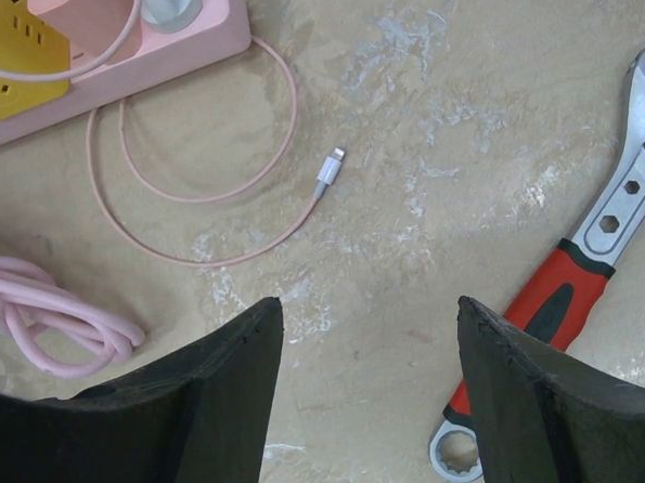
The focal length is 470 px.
[request] Trimming one side off the image so that the pink power block at x=172, y=54 is cut out, which side goes, the left or right? Answer in JSON.
[reply] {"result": "left"}
[request] Coming at the pink plug at x=80, y=1 from the side nearest the gripper: is that from the right or left in the image? Answer in JSON.
[reply] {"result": "right"}
[request] If the gripper moved sideways into the pink plug at x=80, y=1, which side of the gripper, left or right, would lead into the contact, as the camera sees it? Answer in JSON.
[reply] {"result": "left"}
